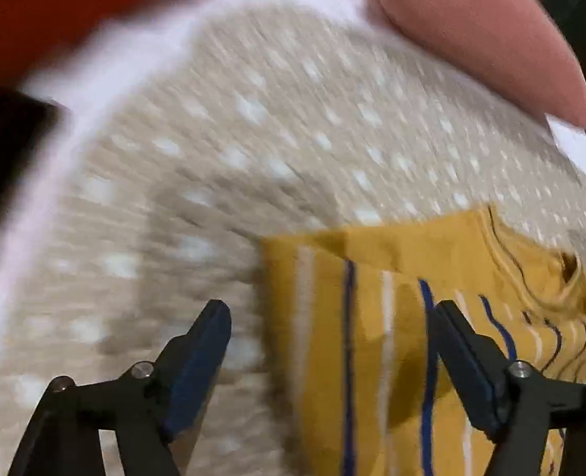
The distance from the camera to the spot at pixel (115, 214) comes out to 5 inches.
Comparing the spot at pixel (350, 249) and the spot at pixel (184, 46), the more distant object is the spot at pixel (184, 46).
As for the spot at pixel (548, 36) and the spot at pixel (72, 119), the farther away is the spot at pixel (548, 36).
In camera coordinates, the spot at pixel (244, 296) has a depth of 6 inches.
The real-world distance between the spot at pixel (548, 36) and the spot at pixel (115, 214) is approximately 20 inches.
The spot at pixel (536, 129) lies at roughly 15 inches from the camera.
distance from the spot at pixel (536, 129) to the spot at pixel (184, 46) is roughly 19 inches
